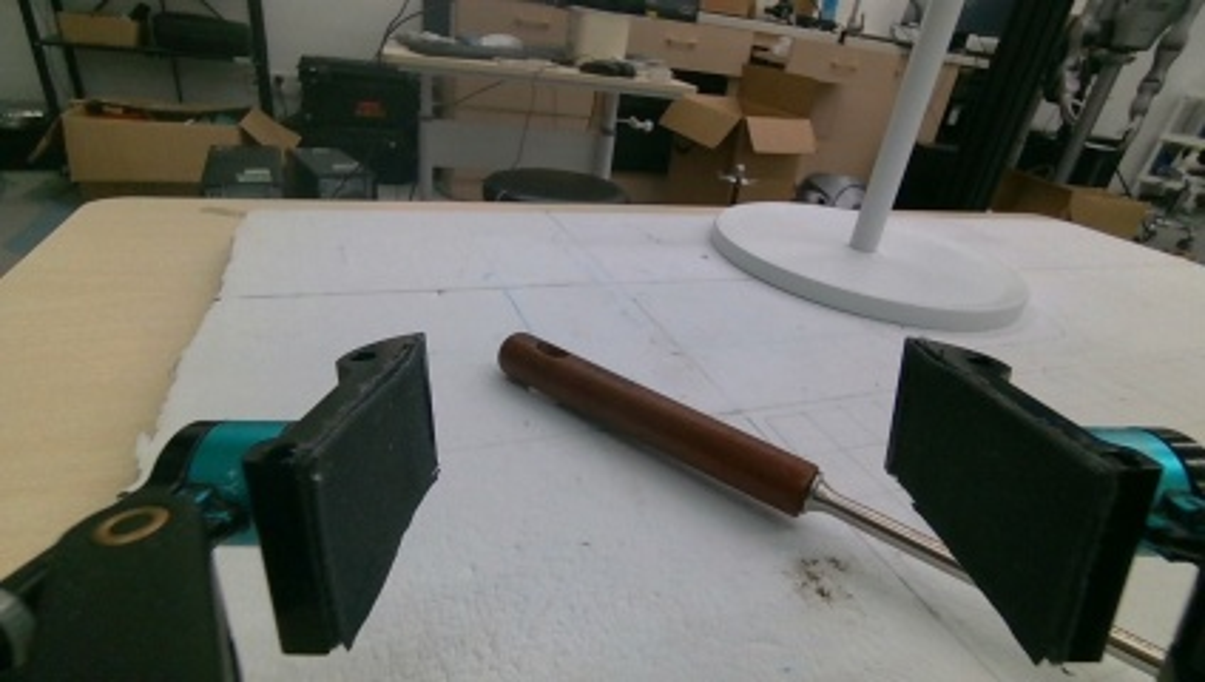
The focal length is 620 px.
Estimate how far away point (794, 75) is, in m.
2.533
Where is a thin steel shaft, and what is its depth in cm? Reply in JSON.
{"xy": [1132, 649], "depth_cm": 14.4}
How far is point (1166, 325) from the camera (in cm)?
40.8
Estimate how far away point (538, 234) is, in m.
0.412
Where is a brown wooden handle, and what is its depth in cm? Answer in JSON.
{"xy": [751, 464], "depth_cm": 19.1}
